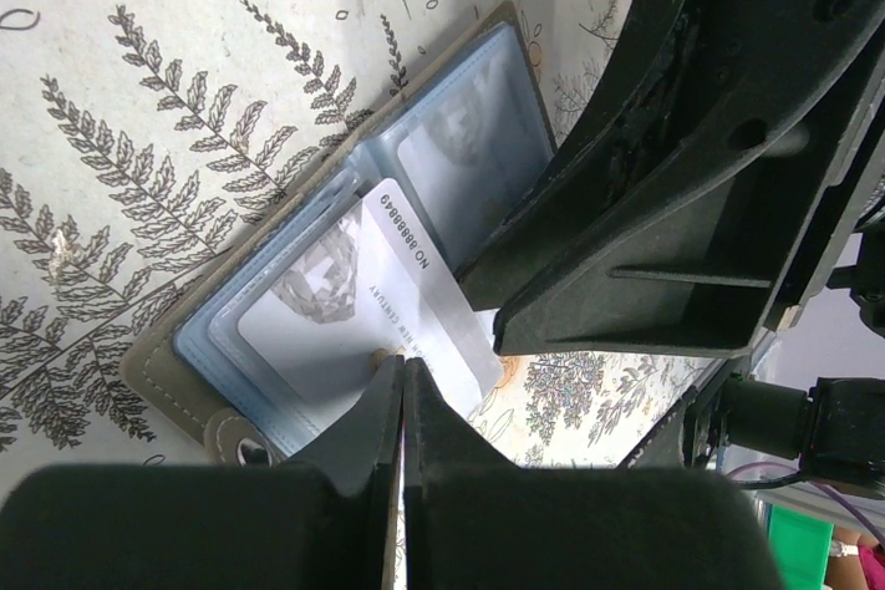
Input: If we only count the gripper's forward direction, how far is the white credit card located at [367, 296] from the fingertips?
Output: 0.9 centimeters
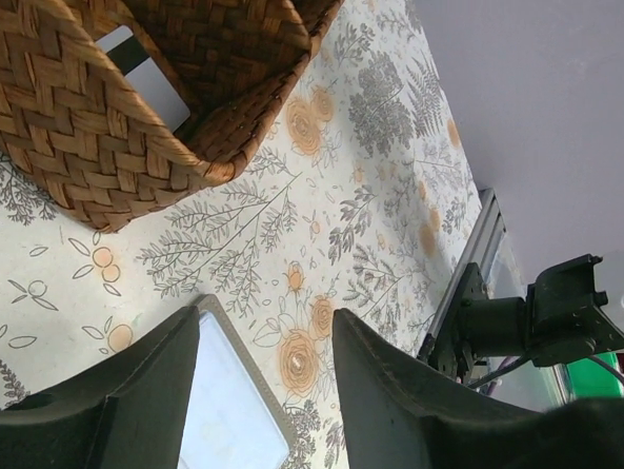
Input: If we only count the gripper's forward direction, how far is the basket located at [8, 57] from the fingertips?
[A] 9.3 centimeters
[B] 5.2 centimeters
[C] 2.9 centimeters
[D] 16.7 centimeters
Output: B
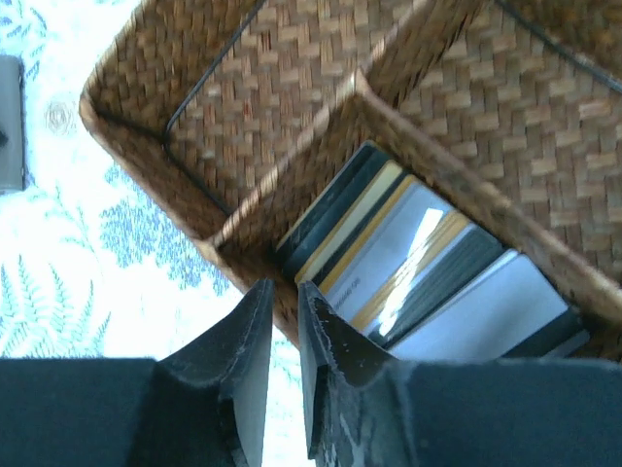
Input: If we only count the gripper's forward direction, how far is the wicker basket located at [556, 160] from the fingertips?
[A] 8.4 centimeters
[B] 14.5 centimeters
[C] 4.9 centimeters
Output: A
